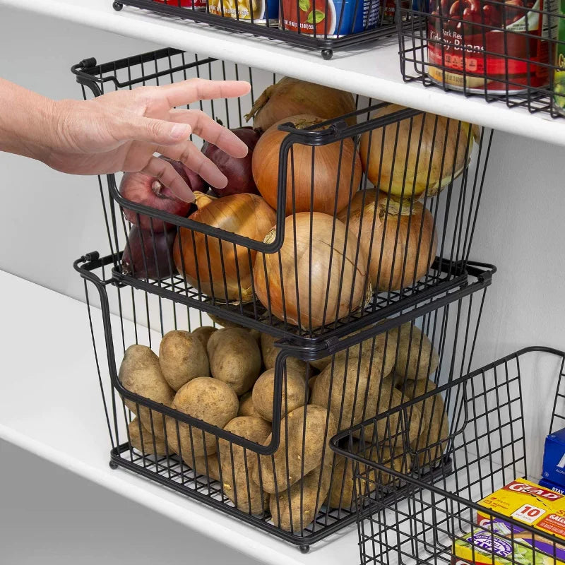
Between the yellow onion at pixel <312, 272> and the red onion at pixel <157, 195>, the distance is 0.6 feet.
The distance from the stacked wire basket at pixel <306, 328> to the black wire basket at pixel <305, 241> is 0.2 feet.
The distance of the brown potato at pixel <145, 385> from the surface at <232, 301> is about 0.4 feet.
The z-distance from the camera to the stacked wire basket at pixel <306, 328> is 3.8 feet.
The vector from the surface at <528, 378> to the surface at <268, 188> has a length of 1.0 feet.
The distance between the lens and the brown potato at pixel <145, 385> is 4.3 feet.
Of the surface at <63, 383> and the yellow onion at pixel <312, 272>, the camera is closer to the yellow onion at pixel <312, 272>.
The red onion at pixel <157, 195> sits 4.1 feet from the camera.
